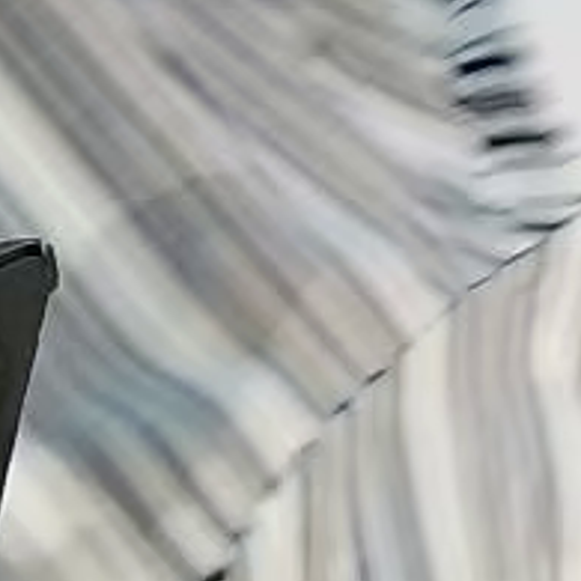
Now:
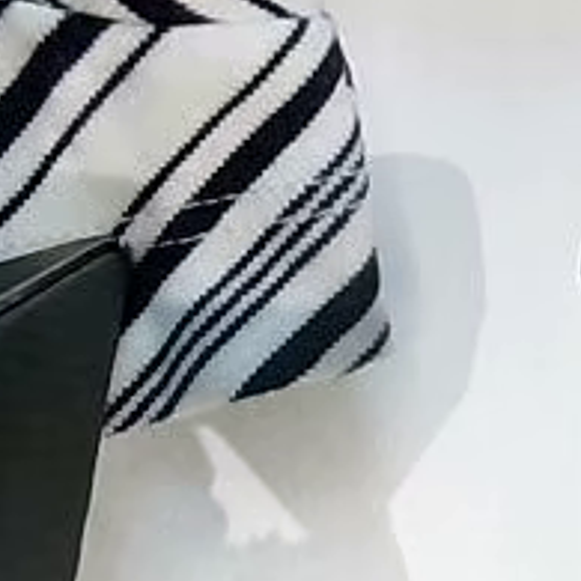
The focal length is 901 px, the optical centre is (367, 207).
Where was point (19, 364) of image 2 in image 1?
on the gripper
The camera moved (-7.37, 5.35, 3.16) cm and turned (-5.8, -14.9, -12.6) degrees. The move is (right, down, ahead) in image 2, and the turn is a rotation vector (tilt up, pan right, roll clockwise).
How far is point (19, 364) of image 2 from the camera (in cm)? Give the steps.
In image 1: it moves with the camera, so can't triangulate
Depth ≈ 7.2 cm
